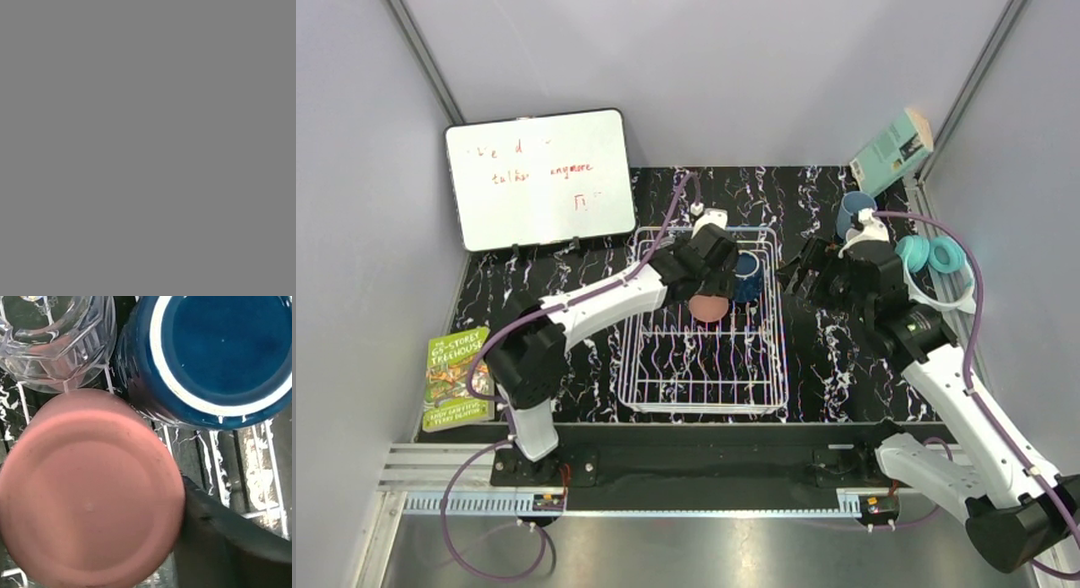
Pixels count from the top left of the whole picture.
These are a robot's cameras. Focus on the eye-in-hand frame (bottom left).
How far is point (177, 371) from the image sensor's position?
15.2cm

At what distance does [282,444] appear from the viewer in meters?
0.288

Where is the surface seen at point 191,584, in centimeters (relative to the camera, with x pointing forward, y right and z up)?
(7.9, 1.0, -3.1)

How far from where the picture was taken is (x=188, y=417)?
6.15 inches

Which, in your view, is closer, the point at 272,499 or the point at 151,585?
the point at 151,585

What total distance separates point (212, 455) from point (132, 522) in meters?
0.178

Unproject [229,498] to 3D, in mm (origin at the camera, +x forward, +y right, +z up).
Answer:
(285, 64, -44)

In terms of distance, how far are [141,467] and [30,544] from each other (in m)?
0.041

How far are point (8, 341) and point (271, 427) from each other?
214 millimetres

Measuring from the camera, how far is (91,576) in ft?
0.357

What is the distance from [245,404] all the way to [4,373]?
16.9 centimetres

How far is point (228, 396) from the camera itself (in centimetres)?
15.7

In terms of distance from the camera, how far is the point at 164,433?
0.268 meters

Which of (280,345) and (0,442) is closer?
(280,345)

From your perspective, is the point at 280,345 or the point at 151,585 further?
the point at 151,585

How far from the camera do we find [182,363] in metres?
0.152

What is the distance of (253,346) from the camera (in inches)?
6.22

